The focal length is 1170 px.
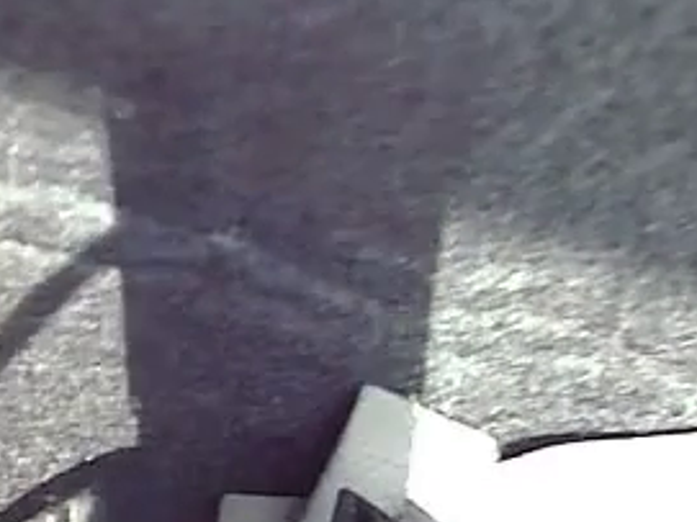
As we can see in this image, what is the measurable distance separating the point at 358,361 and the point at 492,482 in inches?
1.03

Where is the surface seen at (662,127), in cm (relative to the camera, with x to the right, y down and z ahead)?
(3.4, -1.4, 13.5)

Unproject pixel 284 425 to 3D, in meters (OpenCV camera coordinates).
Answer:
(-0.008, 0.021, 0.147)

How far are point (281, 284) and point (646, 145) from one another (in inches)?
1.68

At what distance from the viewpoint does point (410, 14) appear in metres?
0.125

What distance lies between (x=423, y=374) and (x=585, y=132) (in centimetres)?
3.4

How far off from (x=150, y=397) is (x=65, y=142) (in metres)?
0.034

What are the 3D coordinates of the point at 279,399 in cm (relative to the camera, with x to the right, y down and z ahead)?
(-0.8, 1.7, 14.5)

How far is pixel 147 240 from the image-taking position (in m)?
0.132

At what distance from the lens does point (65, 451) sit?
144 mm

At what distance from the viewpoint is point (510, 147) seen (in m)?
0.133

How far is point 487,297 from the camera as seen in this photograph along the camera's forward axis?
5.58 inches

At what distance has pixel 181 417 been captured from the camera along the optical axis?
14.4 centimetres

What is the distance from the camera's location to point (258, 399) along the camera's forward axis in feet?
0.474

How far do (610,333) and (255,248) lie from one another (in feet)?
0.147

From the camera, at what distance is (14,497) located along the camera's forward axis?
146mm

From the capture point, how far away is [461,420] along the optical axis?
0.150m
